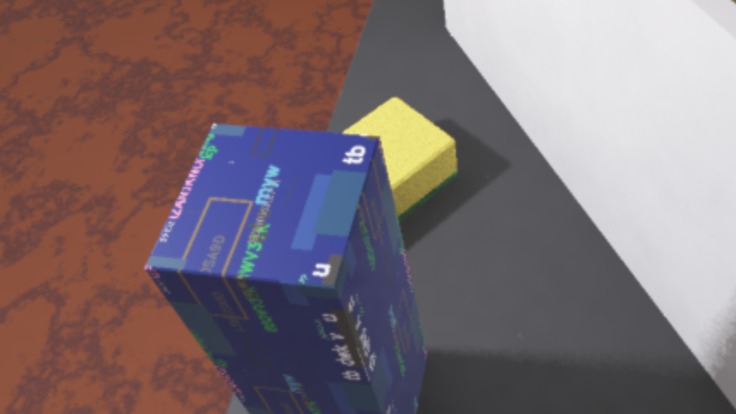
Question: Taking depth into account, what's the distance between the box located at x=300, y=291 and the point at x=155, y=255?
a: 0.057 m
b: 0.082 m
Answer: a

Question: How far away from the viewer does the box located at x=300, y=291 sit?
a: 0.164 m
b: 0.463 m
c: 0.276 m
Answer: c

Question: Which object lies further away from the lens, the point at x=361, y=359 or the point at x=453, y=291?
a: the point at x=453, y=291
b: the point at x=361, y=359
Answer: a

Question: Please compare the point at x=444, y=121 and the point at x=724, y=298 and say which is nearer to the camera.
a: the point at x=444, y=121
b: the point at x=724, y=298
Answer: b

Question: How long would a straight line from the point at x=453, y=291 to the point at x=470, y=54 be?
a: 0.222 m
b: 0.151 m
c: 0.325 m
Answer: a

Question: Which is closest to the camera between the point at x=592, y=203 and the point at x=155, y=255?
a: the point at x=592, y=203
b: the point at x=155, y=255
Answer: b

Question: I'd like the distance from the camera to the point at x=470, y=54.
a: 0.399 m
b: 0.616 m
Answer: b

